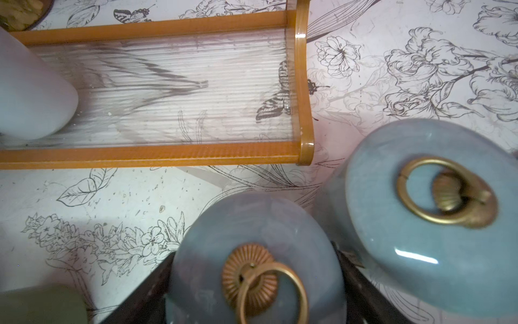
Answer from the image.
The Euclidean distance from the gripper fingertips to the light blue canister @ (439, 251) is 3.0 in.
